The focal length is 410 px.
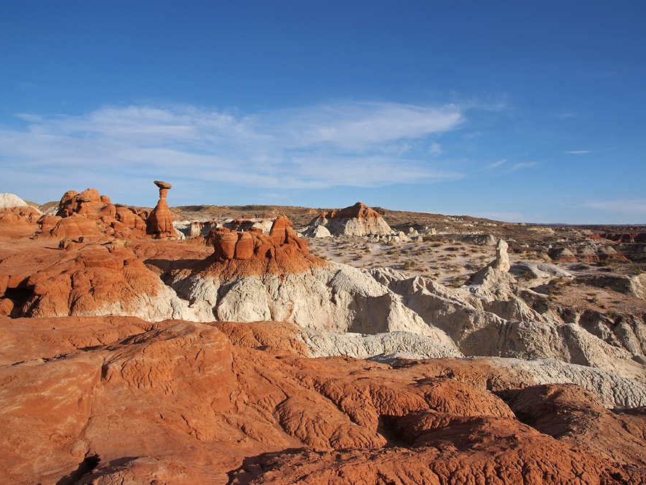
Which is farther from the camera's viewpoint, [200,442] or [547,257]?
[547,257]

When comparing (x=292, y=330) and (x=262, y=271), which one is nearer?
(x=292, y=330)

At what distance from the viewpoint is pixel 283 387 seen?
297 inches

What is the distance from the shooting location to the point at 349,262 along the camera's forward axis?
118 ft

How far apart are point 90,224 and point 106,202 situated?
32.6ft

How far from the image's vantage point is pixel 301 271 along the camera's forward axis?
57.9ft

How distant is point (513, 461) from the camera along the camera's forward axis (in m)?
5.32

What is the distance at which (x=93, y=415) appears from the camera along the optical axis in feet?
18.5

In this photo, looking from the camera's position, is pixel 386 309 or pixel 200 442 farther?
pixel 386 309

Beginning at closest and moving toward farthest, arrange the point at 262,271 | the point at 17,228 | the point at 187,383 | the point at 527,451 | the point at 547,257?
the point at 527,451, the point at 187,383, the point at 262,271, the point at 17,228, the point at 547,257

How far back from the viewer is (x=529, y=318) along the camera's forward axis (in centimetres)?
1926

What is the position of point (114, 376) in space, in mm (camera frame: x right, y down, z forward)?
(-3241, 2083, 6353)

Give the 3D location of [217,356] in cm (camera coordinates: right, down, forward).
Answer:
(-189, 205, 732)

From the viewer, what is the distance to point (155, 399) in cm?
628

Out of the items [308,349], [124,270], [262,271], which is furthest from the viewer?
[262,271]

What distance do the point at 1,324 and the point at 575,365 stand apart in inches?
552

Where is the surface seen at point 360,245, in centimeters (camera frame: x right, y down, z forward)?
(428, 35, 4618)

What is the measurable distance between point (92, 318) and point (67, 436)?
4.96 metres

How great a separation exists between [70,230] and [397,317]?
2012 centimetres

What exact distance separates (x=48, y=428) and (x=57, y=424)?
0.12m

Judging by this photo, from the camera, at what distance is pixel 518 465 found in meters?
5.28

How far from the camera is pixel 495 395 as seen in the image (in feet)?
29.3

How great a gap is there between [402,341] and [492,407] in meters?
5.48
